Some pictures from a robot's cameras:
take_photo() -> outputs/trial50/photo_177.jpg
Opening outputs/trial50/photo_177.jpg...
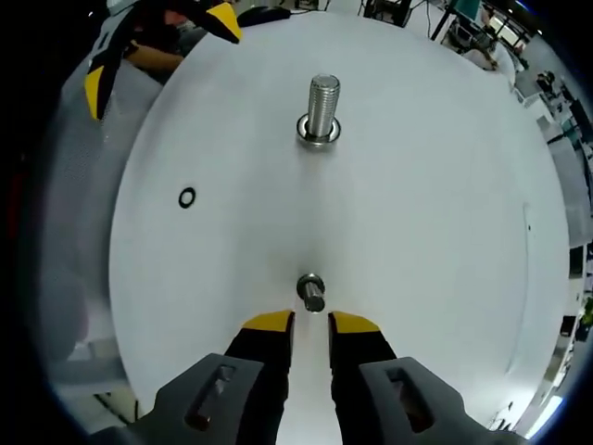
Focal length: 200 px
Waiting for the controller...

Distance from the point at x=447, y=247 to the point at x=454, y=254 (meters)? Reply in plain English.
Estimated: 0.011 m.
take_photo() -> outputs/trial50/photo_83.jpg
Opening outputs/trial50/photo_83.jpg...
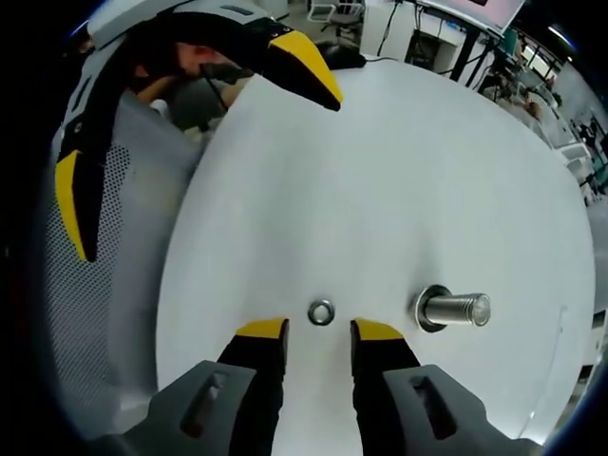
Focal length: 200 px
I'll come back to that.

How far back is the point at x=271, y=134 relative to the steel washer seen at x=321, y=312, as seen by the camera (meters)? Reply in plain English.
0.052 m more distance.
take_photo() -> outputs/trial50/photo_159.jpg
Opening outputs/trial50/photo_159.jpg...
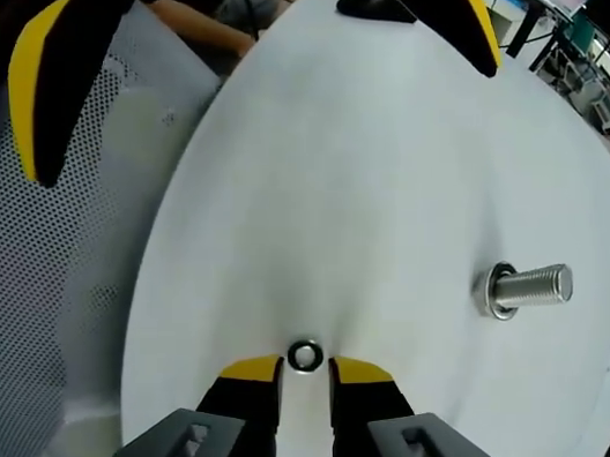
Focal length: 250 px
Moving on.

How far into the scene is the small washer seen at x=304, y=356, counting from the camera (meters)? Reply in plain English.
The small washer seen at x=304, y=356 sits about 0.116 m away.
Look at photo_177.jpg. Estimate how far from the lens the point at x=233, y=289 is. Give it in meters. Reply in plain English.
Its depth is about 0.136 m.
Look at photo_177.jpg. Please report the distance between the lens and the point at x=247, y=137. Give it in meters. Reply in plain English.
Somewhere near 0.159 m.
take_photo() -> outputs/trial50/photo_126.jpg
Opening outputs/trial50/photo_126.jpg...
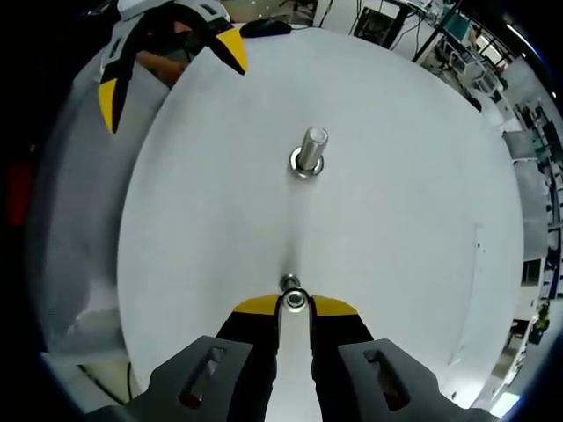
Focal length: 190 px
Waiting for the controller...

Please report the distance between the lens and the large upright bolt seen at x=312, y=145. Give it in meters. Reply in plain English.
Roughly 0.139 m from the viewpoint.
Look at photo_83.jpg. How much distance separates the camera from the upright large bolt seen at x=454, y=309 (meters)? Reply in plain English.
0.085 m or so.
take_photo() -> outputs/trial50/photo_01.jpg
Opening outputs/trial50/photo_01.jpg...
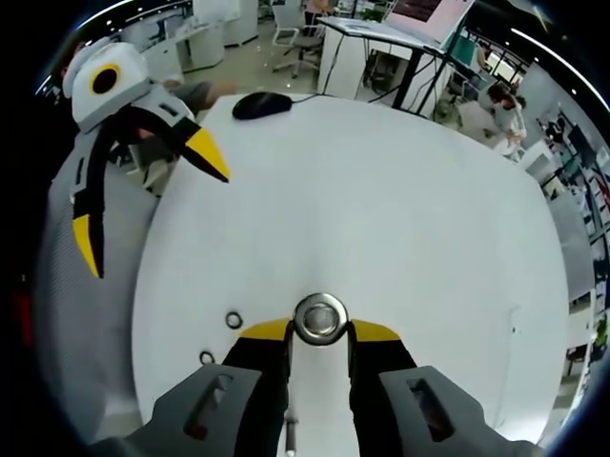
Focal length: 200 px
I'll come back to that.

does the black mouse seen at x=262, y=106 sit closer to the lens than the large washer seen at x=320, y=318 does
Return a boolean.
false
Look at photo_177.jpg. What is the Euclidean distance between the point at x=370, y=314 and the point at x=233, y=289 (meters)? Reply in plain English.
0.106 m or so.
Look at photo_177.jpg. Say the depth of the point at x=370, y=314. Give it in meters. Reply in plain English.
Maybe 0.135 m.
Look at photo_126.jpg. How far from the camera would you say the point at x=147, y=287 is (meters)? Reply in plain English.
The camera is 0.160 m from the point at x=147, y=287.
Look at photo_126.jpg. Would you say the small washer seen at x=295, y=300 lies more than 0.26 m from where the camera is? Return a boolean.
false
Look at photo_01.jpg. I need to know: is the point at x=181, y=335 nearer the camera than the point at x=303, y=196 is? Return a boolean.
true
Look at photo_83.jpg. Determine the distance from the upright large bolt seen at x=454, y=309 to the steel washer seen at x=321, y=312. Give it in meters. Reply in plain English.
My estimate is 0.088 m.
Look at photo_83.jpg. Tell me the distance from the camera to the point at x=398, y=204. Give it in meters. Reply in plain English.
Roughly 0.157 m from the viewpoint.
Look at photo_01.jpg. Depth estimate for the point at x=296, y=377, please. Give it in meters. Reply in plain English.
Estimated at 0.161 m.
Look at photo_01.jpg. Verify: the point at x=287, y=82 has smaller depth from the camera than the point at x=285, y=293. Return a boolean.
false
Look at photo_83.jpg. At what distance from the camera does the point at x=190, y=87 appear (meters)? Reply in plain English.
It's about 0.507 m away.
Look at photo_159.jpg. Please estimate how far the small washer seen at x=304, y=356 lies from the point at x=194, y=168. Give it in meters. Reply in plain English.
0.136 m or so.
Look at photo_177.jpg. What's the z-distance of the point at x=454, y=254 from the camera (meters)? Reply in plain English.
Maybe 0.144 m.
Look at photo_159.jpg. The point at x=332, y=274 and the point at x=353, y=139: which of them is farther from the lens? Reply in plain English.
It would be the point at x=353, y=139.
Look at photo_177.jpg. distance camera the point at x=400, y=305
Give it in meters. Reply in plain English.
The point at x=400, y=305 sits about 0.136 m away.
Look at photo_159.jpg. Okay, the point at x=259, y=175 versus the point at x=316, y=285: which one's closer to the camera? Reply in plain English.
The point at x=316, y=285 is closer to the camera.
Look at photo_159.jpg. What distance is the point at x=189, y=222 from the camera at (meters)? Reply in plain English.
About 0.140 m from the camera.
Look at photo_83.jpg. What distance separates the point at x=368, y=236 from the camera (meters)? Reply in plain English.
That's 0.150 m.
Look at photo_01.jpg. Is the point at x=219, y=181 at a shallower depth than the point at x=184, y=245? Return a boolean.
false
